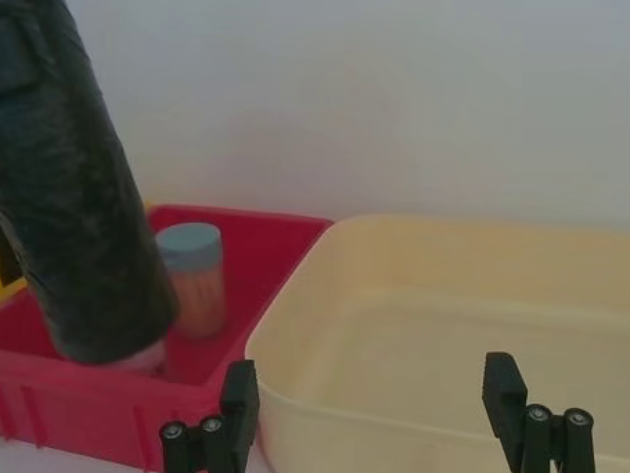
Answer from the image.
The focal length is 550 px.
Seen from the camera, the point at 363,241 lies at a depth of 47.6 centimetres.
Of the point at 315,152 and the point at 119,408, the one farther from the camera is the point at 315,152.
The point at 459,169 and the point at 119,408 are 33.9 centimetres apart.
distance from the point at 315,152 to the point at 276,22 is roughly 11.9 centimetres
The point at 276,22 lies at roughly 48.3 centimetres from the camera.
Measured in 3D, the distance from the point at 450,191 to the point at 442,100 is 8.3 centimetres.
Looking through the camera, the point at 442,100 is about 46.8 centimetres away.
